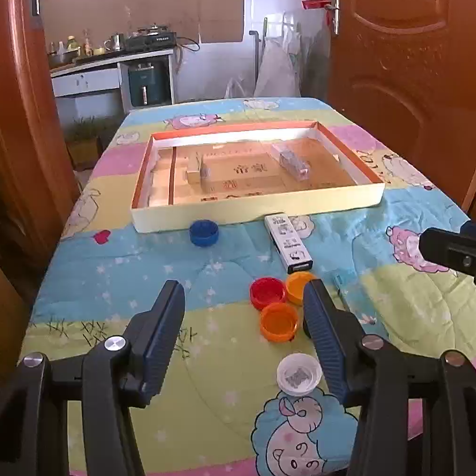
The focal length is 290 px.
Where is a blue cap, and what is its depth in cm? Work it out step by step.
Location: (204, 232)
Edge pixels: (188, 233), (219, 233)
Apparent size = 219 − 188 = 31 px
Physical size ≈ 3.1 cm
Depth = focal length × physical size ÷ apparent size = 290 × 3.1 ÷ 31 = 29.0 cm
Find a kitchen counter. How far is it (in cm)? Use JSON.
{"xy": [116, 70], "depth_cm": 148.8}
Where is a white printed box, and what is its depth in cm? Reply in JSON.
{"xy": [289, 242], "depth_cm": 28.2}
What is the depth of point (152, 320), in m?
0.087
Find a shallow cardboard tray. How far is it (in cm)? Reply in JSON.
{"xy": [255, 206], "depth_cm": 31.3}
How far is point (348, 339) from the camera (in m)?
0.078
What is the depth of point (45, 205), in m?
0.293
